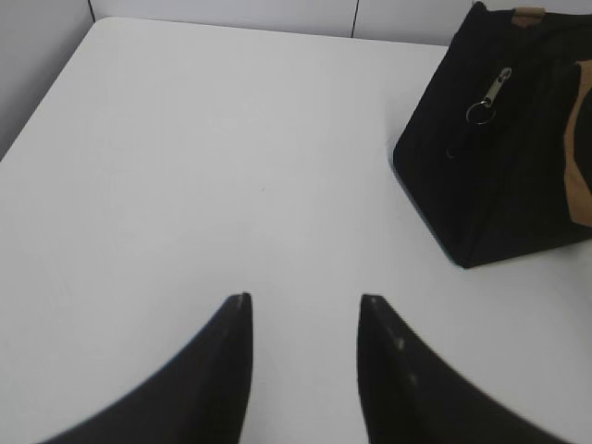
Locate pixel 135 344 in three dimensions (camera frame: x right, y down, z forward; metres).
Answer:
(-0.125, 0.107, 0.357)

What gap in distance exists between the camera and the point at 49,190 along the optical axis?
0.458 meters

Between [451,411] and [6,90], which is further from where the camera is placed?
[6,90]

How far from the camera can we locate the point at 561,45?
1.110 feet

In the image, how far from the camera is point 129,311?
37.5cm

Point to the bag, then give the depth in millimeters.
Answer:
(504, 157), 368 millimeters

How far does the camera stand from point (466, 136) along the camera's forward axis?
15.83 inches

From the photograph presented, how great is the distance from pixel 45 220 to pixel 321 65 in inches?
15.70

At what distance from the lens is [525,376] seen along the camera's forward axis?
355 millimetres

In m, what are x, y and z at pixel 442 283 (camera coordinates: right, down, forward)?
(0.131, 0.068, 0.408)

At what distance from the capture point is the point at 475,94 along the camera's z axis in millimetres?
390

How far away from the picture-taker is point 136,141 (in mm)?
514

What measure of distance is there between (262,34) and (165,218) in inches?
14.51

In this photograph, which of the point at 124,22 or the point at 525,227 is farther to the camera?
the point at 124,22

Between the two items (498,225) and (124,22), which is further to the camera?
(124,22)

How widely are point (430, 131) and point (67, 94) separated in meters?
0.435

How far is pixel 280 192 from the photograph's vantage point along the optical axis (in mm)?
471

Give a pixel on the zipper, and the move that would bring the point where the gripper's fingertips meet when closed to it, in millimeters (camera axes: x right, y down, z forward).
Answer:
(493, 92), offset (158, -124, 253)

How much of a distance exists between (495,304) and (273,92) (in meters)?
0.363
